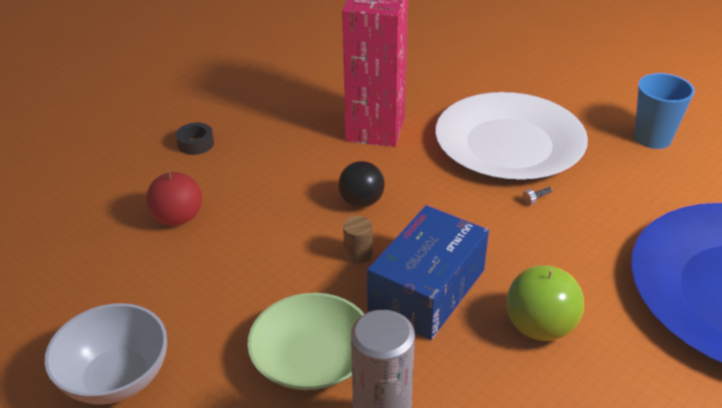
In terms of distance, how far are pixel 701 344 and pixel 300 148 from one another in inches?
21.81

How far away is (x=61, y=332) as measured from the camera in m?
0.81

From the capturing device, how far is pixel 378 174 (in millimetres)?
984

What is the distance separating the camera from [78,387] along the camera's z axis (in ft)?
2.61

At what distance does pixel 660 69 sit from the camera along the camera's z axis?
1252 mm

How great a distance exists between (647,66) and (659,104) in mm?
237

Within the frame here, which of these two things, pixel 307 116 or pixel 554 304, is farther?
pixel 307 116

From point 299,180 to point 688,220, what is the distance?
0.47m

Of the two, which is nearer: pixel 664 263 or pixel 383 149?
pixel 664 263

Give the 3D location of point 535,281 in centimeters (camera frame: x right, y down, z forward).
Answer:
(17.3, 7.7, 81.3)

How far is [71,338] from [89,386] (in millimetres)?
52

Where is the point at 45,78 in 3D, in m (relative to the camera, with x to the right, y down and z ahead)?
(-0.480, -0.191, 1.253)

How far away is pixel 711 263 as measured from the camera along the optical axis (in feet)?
3.03

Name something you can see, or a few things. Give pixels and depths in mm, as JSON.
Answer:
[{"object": "cup", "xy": [658, 112], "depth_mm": 1053}]

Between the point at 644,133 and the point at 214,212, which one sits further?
the point at 644,133

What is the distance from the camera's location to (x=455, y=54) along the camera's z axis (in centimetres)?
129.3

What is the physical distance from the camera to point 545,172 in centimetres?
103.0

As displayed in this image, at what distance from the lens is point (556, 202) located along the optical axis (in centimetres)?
101.3
